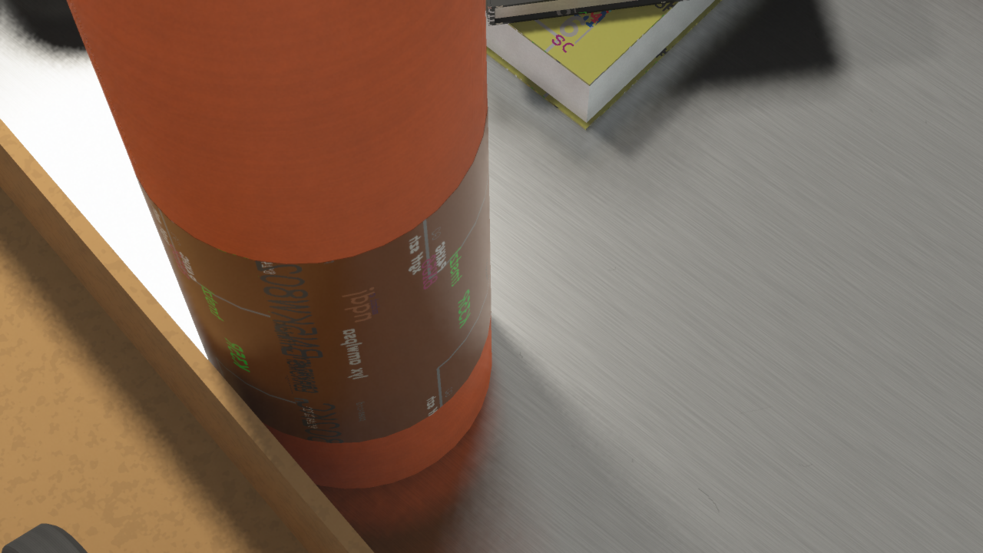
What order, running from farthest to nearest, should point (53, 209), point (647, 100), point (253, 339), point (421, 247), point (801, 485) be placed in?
1. point (647, 100)
2. point (801, 485)
3. point (53, 209)
4. point (253, 339)
5. point (421, 247)

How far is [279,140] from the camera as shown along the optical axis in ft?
1.10

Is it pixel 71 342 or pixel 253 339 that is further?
pixel 71 342

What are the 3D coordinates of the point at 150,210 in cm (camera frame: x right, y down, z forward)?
(-8.3, -1.6, 40.7)

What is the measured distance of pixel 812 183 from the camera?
57.0cm

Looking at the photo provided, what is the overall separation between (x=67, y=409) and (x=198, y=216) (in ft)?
0.59

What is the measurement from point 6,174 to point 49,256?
3.8cm

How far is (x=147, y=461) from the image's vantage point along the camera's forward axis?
1.718 feet

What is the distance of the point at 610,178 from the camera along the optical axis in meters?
0.57

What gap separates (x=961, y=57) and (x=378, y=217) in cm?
29.8

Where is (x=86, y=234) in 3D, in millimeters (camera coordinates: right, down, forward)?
(-116, -12, 478)

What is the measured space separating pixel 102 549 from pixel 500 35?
219 mm

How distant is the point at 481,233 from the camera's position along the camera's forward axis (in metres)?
0.44

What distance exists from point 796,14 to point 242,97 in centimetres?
32.7

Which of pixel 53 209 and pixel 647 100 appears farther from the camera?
pixel 647 100

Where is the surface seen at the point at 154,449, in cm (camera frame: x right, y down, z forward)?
(-10.6, 5.4, 52.5)

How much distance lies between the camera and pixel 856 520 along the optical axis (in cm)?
51.6

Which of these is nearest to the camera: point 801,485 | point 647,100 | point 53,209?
point 53,209

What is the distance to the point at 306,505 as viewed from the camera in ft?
1.46

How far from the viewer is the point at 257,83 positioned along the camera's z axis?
1.037ft

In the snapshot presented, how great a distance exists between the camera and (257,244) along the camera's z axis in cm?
37.6

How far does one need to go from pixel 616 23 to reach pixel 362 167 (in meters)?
0.23

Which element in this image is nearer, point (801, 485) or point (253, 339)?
point (253, 339)
